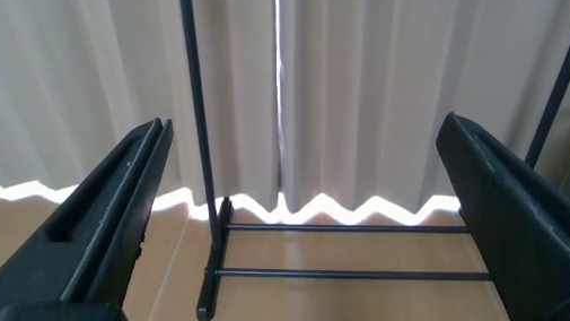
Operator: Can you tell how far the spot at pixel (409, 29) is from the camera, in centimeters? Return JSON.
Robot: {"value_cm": 86.6}
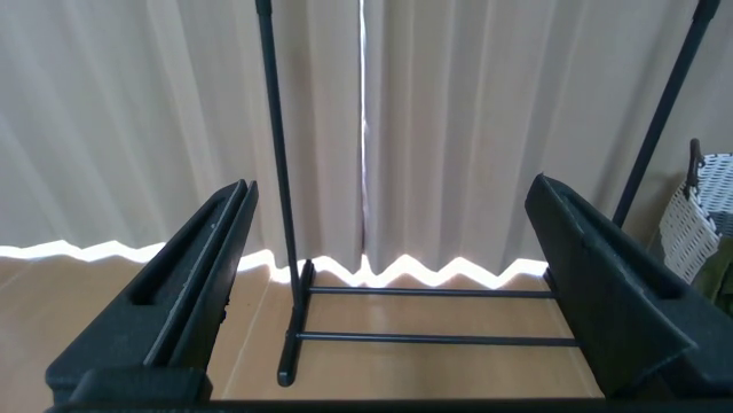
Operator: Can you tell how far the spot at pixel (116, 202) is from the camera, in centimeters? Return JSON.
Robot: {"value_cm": 114.0}
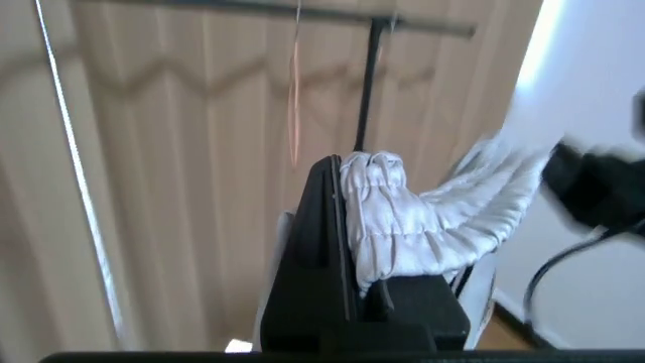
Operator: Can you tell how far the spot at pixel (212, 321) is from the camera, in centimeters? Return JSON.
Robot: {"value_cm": 102.0}
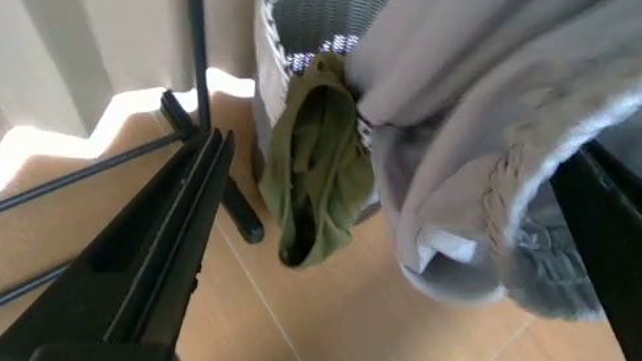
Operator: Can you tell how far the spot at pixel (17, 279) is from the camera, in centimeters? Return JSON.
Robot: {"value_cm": 75.1}
